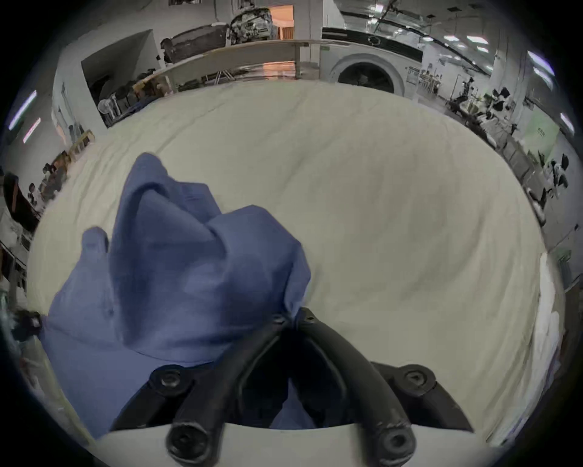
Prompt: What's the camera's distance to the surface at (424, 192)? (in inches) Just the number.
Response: 5.9

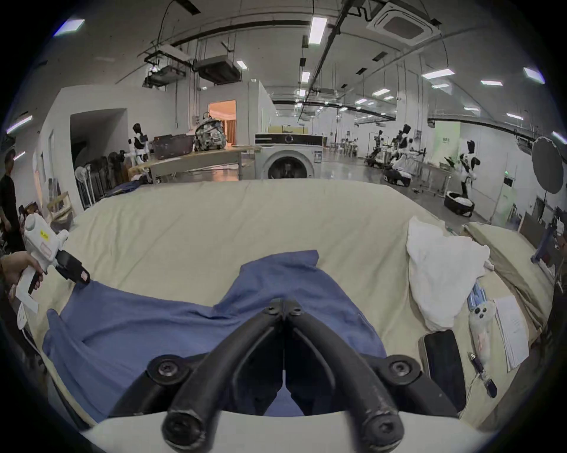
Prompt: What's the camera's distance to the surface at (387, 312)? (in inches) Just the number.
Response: 8.7

